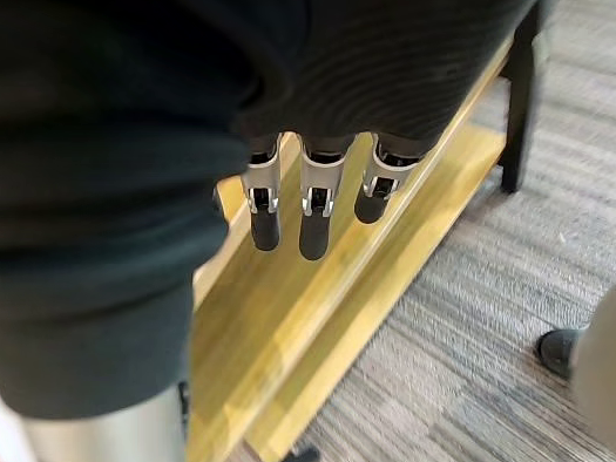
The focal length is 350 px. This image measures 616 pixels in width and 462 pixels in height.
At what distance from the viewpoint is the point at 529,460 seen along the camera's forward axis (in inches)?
17.38

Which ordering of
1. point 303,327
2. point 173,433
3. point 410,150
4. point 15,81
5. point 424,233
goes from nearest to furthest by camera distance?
point 15,81 → point 173,433 → point 410,150 → point 303,327 → point 424,233

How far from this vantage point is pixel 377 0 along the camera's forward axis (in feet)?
0.162

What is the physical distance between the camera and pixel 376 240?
330 mm

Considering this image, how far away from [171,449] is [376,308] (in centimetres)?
44.7

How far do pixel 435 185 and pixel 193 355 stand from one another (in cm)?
37.8

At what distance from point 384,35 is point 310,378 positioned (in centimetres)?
49.0

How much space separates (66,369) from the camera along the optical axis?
0.045 metres

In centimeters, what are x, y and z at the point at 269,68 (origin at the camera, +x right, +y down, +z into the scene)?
(-0.6, -2.3, 5.3)

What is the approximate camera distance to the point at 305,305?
323 millimetres

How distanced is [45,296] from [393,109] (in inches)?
2.60

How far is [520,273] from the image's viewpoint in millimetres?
514

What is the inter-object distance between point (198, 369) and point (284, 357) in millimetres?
93

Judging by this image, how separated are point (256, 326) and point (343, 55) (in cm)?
30.4

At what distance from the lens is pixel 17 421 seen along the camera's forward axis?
0.174 meters

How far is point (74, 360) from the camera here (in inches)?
1.80

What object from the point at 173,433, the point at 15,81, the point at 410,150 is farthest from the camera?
the point at 410,150

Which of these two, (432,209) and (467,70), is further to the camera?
(432,209)

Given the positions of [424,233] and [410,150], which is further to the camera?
[424,233]

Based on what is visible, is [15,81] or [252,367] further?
[252,367]

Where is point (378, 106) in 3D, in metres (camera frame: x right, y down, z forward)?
(0.013, -0.024, 0.071)

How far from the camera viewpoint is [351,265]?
0.323 m

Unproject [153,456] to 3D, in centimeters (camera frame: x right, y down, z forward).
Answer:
(-2.6, 3.8, 5.4)
